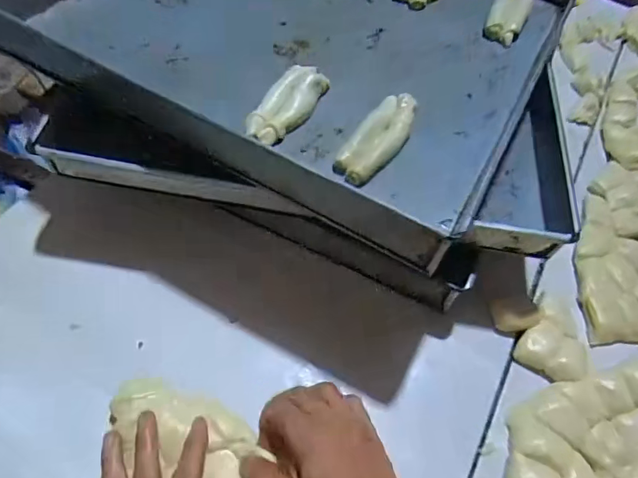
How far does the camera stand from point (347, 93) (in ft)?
1.51

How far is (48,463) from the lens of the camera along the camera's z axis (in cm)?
36.1

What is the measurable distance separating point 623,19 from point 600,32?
0.04 meters

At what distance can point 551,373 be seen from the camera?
41.6 centimetres

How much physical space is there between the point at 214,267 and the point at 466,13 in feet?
1.31

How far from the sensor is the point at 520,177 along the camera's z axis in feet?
1.49

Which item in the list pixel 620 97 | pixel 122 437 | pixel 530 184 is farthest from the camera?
pixel 620 97

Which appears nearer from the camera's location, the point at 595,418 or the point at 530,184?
the point at 595,418

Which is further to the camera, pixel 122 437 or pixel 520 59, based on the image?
pixel 520 59

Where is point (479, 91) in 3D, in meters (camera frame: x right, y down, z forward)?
(0.161, -0.148, 0.458)

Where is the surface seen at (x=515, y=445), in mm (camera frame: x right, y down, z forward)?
(165, 174, 382)

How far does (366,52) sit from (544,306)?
0.32 meters

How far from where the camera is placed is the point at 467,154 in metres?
0.40

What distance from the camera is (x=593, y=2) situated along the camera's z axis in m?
0.72

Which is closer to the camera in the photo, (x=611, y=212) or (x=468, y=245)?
(x=468, y=245)

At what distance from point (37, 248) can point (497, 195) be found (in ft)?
1.46

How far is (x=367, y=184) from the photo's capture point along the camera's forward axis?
1.310 ft

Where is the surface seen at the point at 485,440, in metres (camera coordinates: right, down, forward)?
(0.143, 0.172, 0.390)

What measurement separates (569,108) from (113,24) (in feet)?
1.83

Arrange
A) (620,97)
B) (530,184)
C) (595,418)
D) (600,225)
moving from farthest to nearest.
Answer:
1. (620,97)
2. (600,225)
3. (530,184)
4. (595,418)

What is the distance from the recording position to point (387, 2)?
52.9cm

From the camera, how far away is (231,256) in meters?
0.45

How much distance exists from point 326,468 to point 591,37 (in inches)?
29.21
